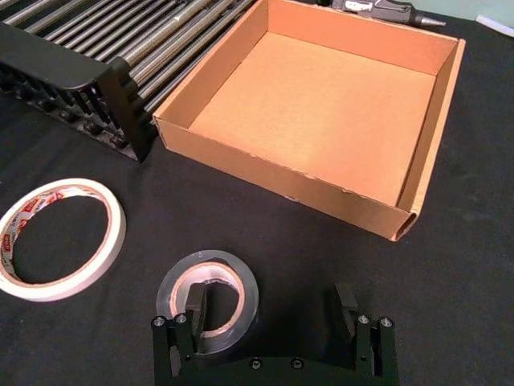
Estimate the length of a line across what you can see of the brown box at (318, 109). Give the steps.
Actual size ≈ 19.9 cm
Edges: (189, 74), (439, 143)
Size in the image = √((439 - 189)² + (143 - 74)²) = 259 px
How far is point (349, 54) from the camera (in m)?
0.34
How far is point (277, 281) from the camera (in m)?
0.21
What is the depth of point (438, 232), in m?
0.23
